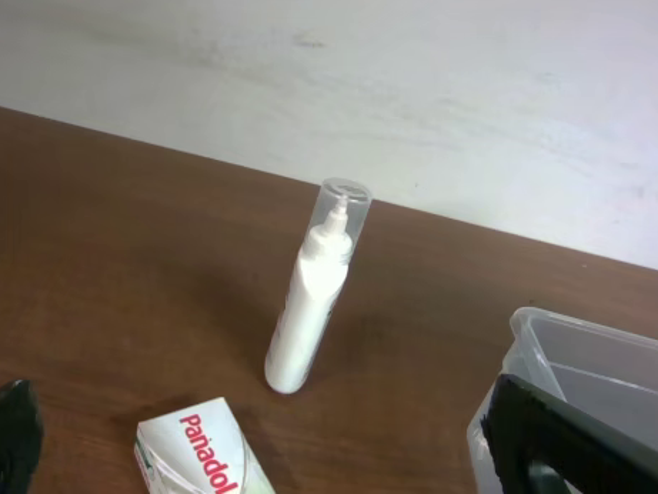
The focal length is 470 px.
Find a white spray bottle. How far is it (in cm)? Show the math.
Position in the image: (344, 199)
Opposite edges: (293, 279), (338, 294)
Apparent span = √((338 − 293)² + (294 − 279)²) = 47 px
Physical span ≈ 2.7 cm
Depth = focal length × physical span / apparent span = 470 × 2.7 / 47 = 27.0 cm
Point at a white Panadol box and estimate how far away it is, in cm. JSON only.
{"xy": [196, 456], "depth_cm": 22.8}
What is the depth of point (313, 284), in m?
0.265
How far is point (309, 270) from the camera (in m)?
0.265
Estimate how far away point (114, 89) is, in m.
0.608
